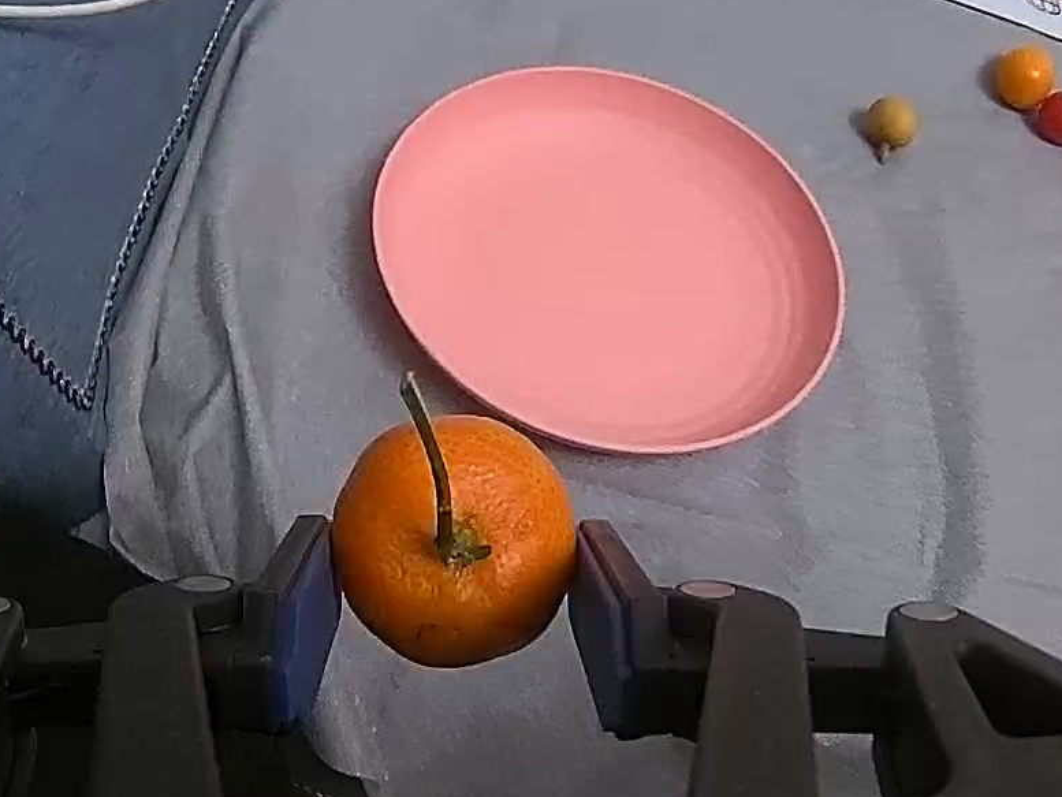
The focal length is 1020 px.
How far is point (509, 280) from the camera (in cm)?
41.6
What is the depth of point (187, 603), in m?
0.10
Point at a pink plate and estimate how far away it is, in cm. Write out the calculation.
Position in the image: (589, 242)
Edge pixels: (396, 146), (821, 375)
Size in pixels = sqrt((821 - 396)^2 + (375 - 146)^2) = 483 px
True size: about 20.0 cm
Distance from the camera = focal length * true size / size in pixels = 1020 * 20.0 / 483 = 42.2 cm
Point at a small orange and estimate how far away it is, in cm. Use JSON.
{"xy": [1021, 75], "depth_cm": 52.9}
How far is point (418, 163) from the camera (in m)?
0.43
